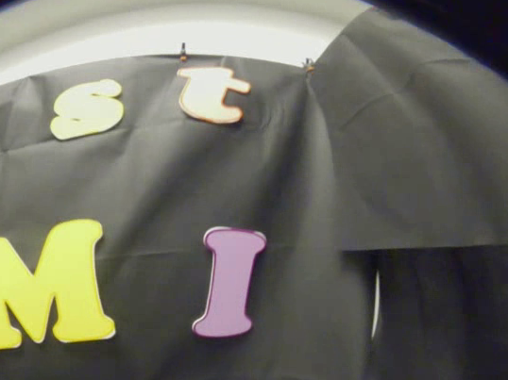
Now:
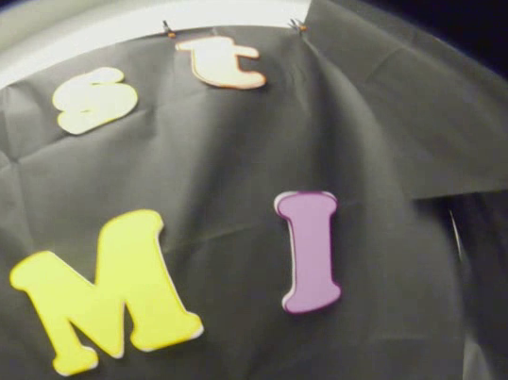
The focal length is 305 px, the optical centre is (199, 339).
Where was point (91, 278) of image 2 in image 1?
[32, 269]
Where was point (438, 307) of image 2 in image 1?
[344, 354]
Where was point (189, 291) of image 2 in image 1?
[110, 298]
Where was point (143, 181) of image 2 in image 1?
[99, 193]
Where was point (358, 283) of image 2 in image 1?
[271, 320]
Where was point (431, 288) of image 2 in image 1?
[340, 334]
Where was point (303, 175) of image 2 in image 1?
[241, 213]
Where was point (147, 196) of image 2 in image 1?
[99, 207]
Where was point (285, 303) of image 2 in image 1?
[194, 326]
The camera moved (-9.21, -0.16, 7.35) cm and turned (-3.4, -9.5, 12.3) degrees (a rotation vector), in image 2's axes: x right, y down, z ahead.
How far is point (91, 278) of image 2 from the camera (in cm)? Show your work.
In image 1: (32, 269)
Lens distortion: too large to triangulate
Depth ≈ 58.2 cm
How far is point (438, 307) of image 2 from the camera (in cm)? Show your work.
In image 1: (344, 354)
Lens distortion: too large to triangulate
Depth ≈ 51.5 cm
